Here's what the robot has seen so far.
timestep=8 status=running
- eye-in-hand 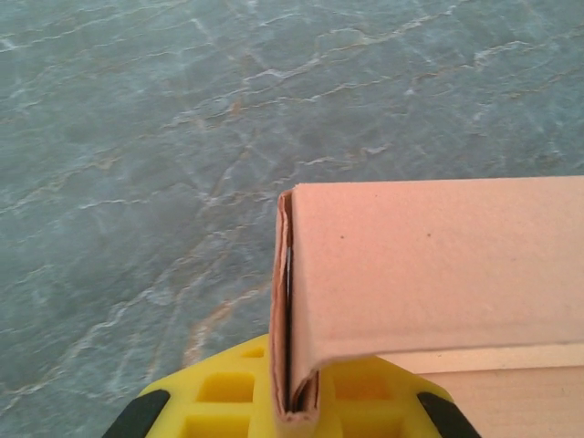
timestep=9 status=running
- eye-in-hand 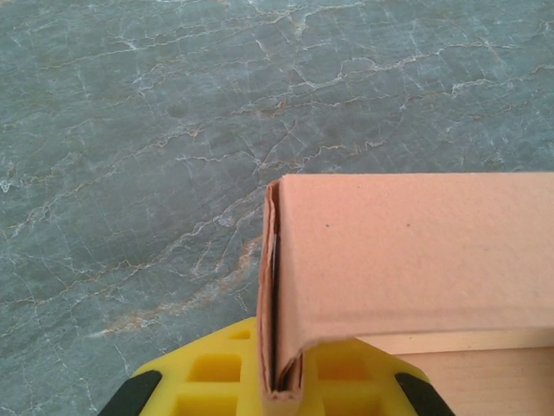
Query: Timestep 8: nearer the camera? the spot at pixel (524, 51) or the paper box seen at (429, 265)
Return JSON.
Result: {"result": "paper box seen at (429, 265)"}
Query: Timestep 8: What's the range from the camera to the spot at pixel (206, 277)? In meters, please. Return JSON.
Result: {"result_m": 0.155}
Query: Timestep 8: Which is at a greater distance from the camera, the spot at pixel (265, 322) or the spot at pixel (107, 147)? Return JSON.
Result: {"result": "spot at pixel (107, 147)"}
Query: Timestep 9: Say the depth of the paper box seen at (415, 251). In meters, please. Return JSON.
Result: {"result_m": 0.058}
